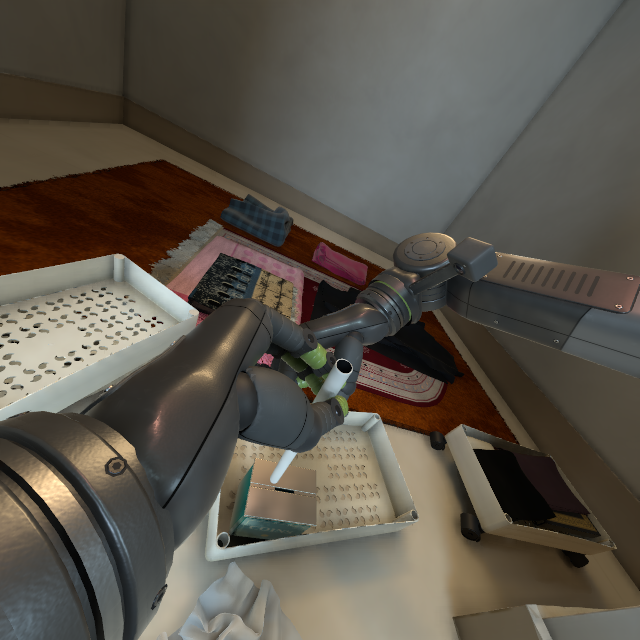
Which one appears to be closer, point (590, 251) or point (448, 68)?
point (590, 251)

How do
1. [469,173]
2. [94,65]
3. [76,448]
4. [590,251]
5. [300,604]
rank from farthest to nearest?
[469,173], [94,65], [590,251], [300,604], [76,448]

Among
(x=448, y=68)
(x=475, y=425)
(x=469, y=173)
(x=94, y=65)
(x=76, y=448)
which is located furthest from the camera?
(x=469, y=173)

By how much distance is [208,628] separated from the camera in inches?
11.57

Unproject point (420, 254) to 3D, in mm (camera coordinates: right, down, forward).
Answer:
(108, -70, 273)

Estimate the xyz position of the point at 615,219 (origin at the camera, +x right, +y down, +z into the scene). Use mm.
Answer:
(1164, -396, 1003)

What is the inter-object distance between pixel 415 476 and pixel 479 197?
1.900 meters

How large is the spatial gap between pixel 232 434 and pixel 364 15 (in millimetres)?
2055

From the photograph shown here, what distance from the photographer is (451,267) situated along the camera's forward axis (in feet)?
0.692

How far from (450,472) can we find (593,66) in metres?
2.141

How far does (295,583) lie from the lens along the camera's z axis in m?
0.367

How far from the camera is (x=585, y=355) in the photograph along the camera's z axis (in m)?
0.209

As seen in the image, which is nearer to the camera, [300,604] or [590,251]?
[300,604]

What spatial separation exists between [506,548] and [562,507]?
0.173 metres

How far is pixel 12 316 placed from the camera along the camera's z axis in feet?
1.294

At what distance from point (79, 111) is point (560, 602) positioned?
2441 mm

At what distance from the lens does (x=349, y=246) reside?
1.857m

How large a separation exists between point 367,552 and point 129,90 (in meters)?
2.341

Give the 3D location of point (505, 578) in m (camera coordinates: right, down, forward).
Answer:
(0.378, 0.526, 0.518)

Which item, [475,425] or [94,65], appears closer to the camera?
[475,425]

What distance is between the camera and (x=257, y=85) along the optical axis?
4.833 ft

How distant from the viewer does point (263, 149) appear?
1.655 m

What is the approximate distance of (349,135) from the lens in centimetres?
161.9
